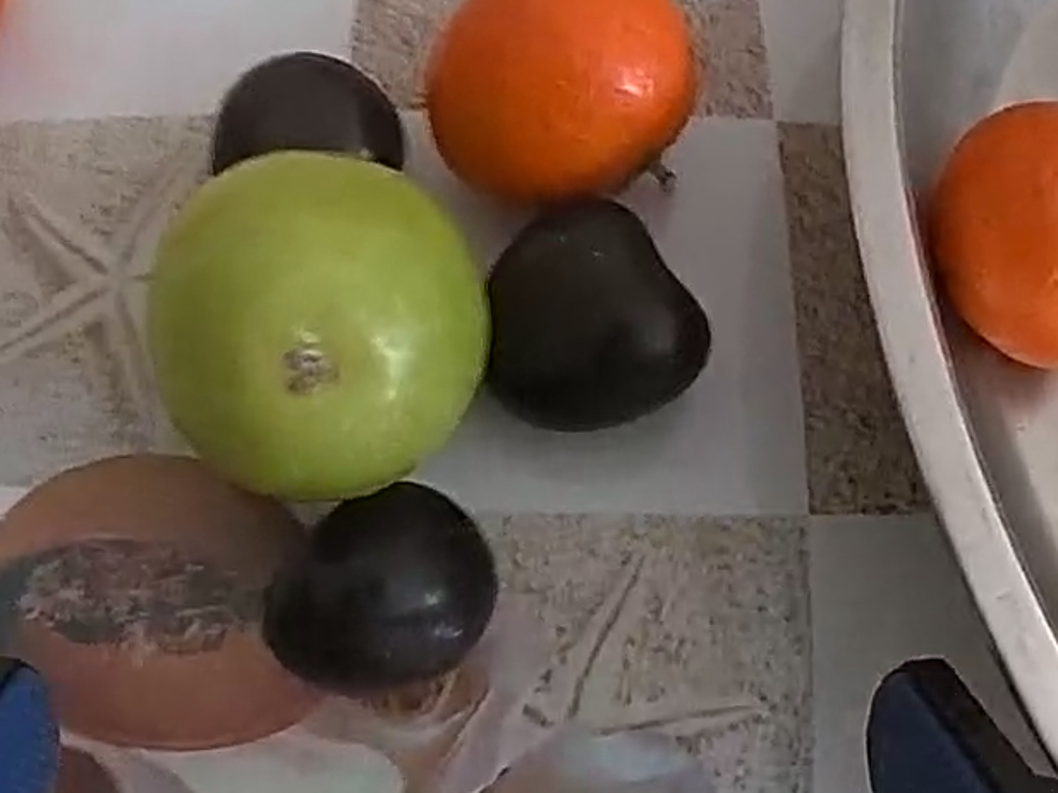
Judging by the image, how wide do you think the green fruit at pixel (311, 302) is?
Roughly 3.5 cm
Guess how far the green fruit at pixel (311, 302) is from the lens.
Roughly 9.7 cm
